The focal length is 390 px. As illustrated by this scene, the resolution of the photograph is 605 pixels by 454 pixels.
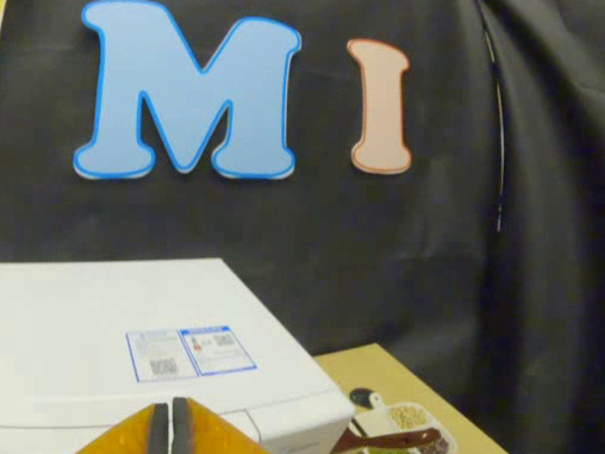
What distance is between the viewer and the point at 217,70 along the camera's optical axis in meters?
0.533

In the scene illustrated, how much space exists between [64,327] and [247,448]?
0.228 metres

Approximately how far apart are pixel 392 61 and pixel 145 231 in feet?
2.071

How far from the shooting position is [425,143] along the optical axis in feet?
2.627

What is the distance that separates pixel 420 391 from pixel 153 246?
0.568 m

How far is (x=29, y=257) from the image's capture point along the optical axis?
1.392 feet

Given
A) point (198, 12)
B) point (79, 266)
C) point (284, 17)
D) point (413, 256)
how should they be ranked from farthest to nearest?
point (413, 256)
point (284, 17)
point (198, 12)
point (79, 266)

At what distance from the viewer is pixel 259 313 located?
1.110 feet

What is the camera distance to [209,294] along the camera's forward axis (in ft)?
1.170

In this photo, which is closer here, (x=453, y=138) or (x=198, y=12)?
(x=198, y=12)

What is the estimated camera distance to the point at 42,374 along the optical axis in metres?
0.189

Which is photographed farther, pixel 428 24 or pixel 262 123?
pixel 428 24

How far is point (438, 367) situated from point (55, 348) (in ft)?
3.086

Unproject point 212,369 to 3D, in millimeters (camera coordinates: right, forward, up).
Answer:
(-58, 246, -114)

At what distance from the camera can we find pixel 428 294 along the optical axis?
852mm

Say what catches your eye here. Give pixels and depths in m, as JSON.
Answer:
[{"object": "wooden spoon", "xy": [388, 441], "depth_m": 0.337}, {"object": "white microwave oven", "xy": [25, 364], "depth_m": 0.192}]

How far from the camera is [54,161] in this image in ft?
1.391

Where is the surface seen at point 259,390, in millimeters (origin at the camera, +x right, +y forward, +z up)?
(-22, 236, -124)
